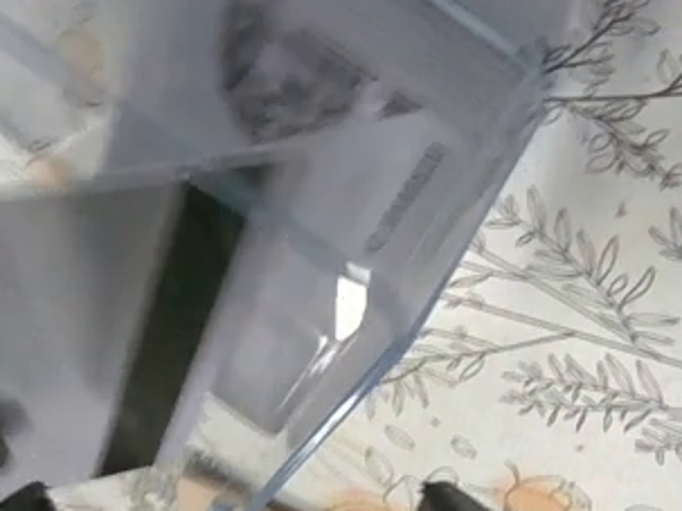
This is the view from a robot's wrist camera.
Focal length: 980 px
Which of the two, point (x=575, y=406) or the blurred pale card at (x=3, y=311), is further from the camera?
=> Point (x=575, y=406).
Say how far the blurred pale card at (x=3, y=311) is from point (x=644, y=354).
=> Roughly 11.5 centimetres.
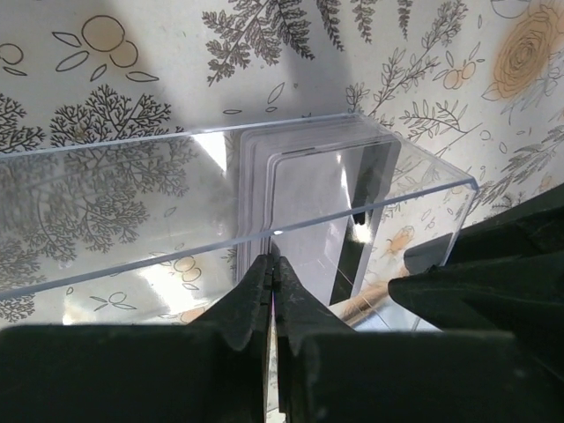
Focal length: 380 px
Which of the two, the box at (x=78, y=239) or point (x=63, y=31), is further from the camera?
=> The box at (x=78, y=239).
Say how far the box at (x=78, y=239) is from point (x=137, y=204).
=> Roughly 2.5 centimetres.
